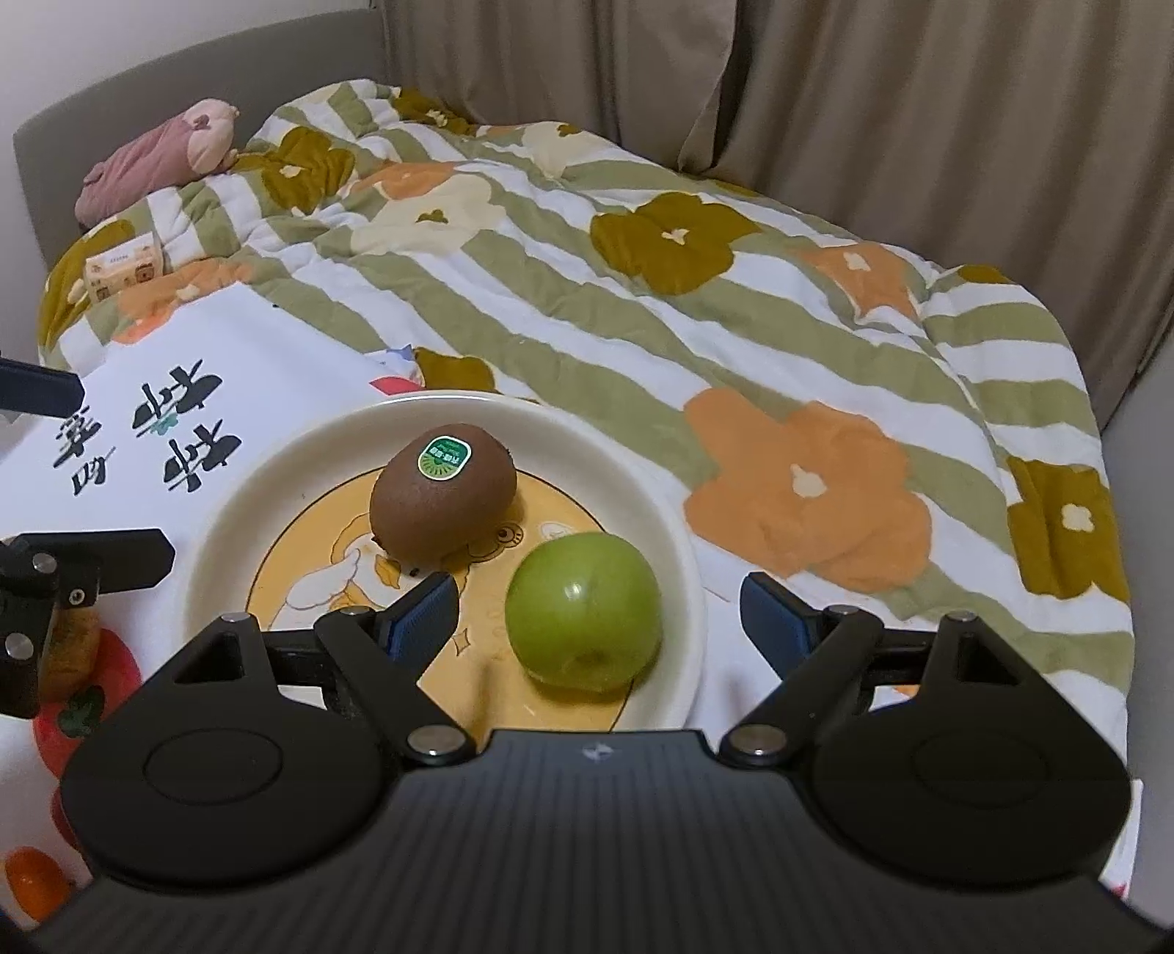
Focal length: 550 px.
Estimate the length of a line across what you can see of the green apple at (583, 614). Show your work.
Real span: about 5.2 cm
Edge pixels: (504, 617), (662, 612)
Apparent span = sqrt((662 - 504)^2 + (617 - 612)^2) = 158 px
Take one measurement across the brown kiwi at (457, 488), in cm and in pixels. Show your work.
Real span: about 6.4 cm
Edge pixels: (384, 549), (506, 448)
Apparent span = sqrt((506 - 384)^2 + (549 - 448)^2) = 158 px
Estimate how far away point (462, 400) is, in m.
0.240
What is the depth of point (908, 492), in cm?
47.7
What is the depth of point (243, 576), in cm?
19.0
